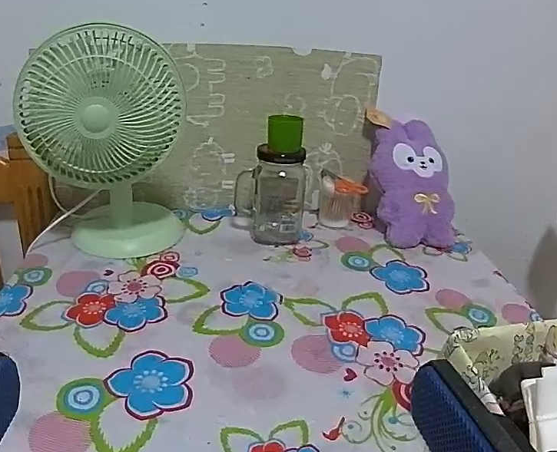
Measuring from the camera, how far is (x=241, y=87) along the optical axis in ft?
2.48

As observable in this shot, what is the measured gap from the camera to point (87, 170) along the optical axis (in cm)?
55.0

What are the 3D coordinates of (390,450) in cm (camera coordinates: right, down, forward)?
(10.1, 19.1, 36.7)

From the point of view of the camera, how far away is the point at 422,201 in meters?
0.72

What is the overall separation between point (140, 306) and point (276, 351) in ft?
0.56

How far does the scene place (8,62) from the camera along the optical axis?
666 millimetres

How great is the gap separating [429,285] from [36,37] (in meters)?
0.72

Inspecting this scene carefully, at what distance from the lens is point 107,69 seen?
498mm

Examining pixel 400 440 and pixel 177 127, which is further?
pixel 177 127

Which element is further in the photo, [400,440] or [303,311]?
[303,311]

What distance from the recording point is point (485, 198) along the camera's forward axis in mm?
898

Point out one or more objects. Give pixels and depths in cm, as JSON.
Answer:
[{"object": "green desk fan", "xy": [101, 138], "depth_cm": 52.4}, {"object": "purple plush bunny", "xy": [413, 184], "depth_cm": 73.0}, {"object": "green lid", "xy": [286, 133], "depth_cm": 66.1}]

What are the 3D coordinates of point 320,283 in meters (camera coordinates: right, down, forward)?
(0.056, 0.076, 0.620)

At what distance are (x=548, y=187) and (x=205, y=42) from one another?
0.76 metres

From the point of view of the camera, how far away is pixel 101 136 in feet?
1.72

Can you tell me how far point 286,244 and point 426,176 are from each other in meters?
0.25

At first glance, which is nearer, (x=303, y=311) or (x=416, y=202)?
(x=303, y=311)

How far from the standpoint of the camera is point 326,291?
0.60 meters
